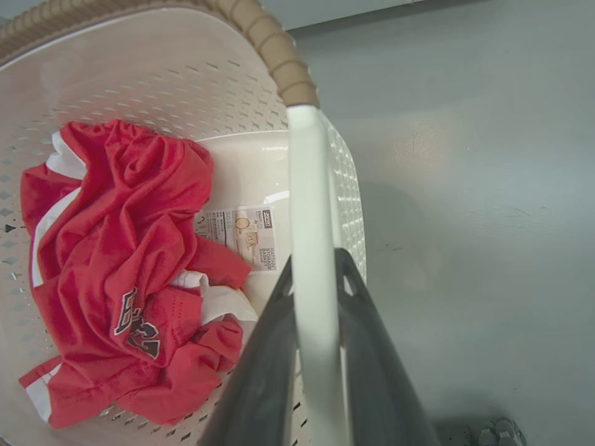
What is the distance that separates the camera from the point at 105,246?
192mm

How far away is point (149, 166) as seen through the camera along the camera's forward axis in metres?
0.210

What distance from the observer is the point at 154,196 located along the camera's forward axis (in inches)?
8.19

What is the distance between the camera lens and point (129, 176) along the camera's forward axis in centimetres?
20.5

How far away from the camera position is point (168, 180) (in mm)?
213

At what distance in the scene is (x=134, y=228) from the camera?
7.71 inches

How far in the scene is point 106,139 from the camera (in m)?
0.220

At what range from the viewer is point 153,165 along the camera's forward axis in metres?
0.213
